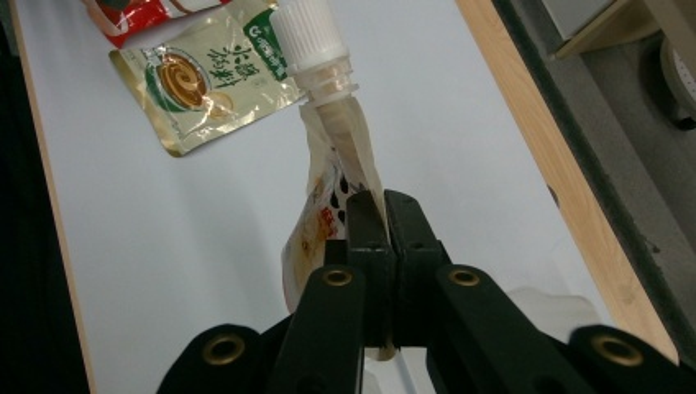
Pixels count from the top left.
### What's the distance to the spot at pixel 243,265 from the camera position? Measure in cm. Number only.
32.1

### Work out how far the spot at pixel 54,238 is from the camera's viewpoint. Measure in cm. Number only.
34.4

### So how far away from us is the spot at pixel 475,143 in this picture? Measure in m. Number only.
0.427

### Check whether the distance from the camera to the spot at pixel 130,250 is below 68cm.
Yes

